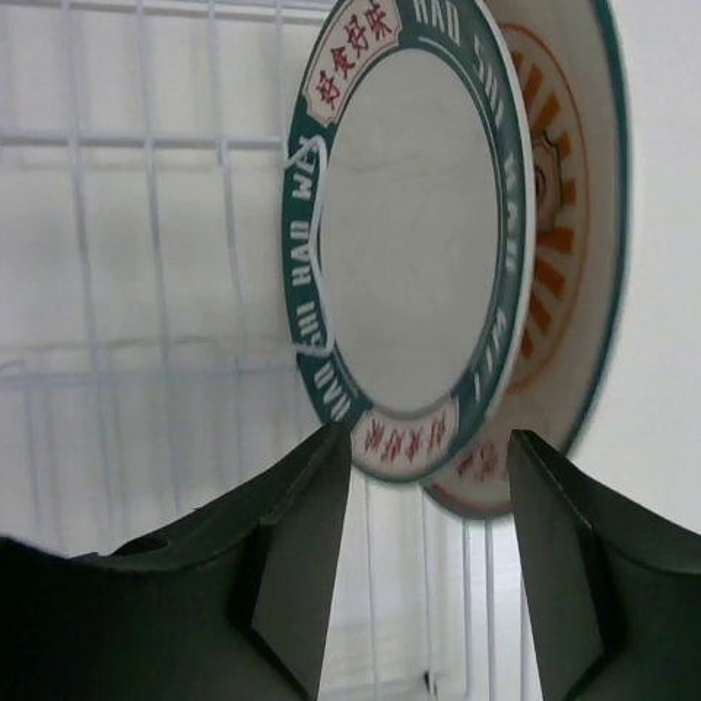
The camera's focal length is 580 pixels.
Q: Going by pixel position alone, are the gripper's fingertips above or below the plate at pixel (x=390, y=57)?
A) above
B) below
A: B
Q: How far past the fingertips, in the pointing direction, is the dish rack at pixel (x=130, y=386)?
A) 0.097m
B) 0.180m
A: A
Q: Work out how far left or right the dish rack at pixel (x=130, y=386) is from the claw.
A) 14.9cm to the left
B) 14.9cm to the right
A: A
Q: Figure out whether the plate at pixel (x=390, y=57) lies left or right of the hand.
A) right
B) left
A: B
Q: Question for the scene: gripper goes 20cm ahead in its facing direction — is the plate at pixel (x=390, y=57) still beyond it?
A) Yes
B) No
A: B
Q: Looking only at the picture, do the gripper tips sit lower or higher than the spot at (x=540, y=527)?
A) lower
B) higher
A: B
